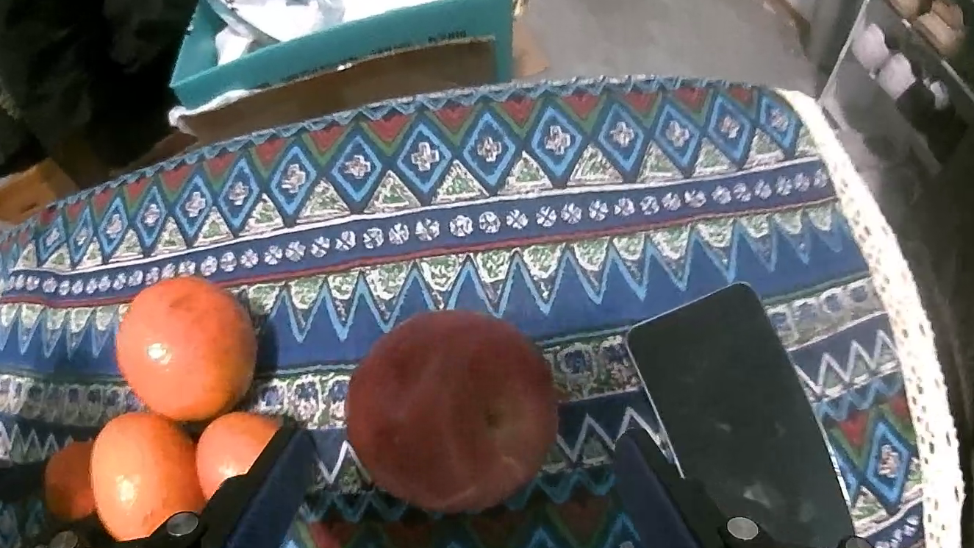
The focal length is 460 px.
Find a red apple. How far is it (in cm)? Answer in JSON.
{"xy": [452, 410], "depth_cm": 12.9}
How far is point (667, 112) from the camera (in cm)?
22.2
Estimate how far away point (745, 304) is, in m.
0.18
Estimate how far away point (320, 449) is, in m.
0.19
